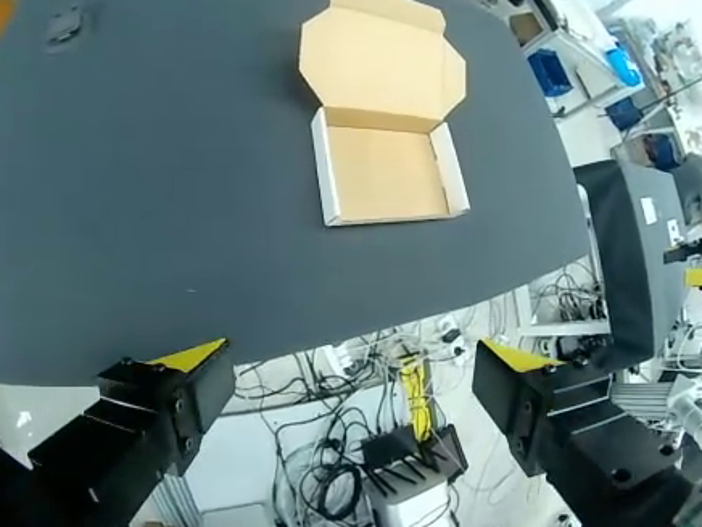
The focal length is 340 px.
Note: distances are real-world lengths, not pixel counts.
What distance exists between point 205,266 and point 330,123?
244 millimetres

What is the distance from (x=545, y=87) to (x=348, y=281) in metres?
2.277

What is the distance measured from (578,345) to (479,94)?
1598mm

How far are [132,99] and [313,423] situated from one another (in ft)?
3.291

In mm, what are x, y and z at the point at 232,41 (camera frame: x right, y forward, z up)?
(-172, 387, 313)

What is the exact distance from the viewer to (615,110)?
2678 mm

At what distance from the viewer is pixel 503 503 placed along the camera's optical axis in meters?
1.380

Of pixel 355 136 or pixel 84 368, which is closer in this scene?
pixel 84 368

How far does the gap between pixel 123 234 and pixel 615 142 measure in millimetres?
4140

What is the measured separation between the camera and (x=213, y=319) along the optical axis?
0.338m

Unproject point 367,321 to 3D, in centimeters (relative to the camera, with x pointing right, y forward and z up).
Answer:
(2.0, 40.9, -7.1)

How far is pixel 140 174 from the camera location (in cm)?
32.3

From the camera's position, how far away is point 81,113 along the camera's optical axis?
0.292 meters

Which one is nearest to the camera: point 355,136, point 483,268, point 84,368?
point 84,368

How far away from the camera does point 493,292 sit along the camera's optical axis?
1.640ft

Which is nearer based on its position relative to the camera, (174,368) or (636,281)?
(174,368)

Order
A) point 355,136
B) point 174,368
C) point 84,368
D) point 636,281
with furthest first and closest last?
point 636,281, point 355,136, point 84,368, point 174,368

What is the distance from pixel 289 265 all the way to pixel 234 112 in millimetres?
205

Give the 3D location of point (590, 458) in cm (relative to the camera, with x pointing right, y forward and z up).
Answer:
(4.4, 4.4, -3.8)

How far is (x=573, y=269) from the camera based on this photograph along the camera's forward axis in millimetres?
1827

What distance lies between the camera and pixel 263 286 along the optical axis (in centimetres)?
36.5

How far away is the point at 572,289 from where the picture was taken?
176.5cm
